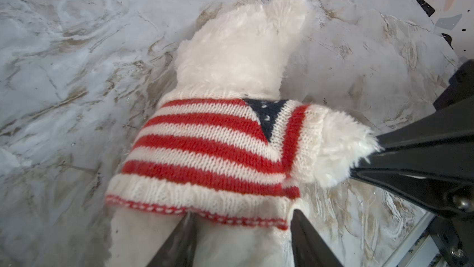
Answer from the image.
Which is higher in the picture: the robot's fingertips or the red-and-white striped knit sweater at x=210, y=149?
The red-and-white striped knit sweater at x=210, y=149.
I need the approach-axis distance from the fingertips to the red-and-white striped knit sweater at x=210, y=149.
Roughly 0.023m.
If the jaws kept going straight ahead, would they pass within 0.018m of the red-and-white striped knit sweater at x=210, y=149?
No.
